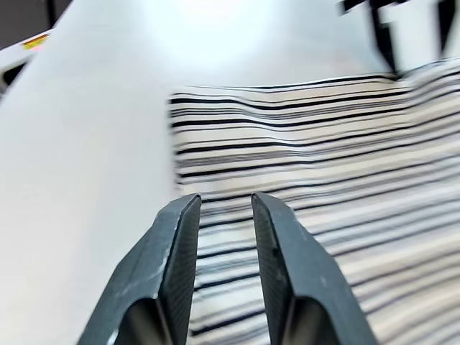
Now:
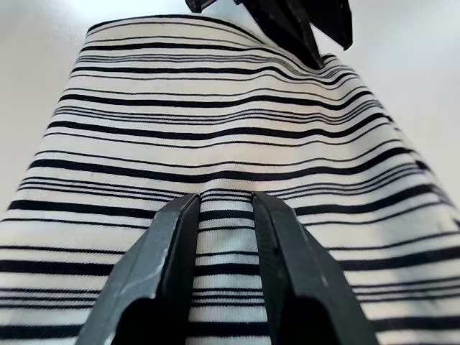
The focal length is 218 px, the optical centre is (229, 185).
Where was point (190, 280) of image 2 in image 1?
on the gripper
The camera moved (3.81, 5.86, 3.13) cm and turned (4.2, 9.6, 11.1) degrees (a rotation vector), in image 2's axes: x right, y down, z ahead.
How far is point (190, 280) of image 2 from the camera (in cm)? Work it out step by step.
Same point in image 1: it moves with the camera, so can't triangulate
Depth by eye ≈ 7.4 cm
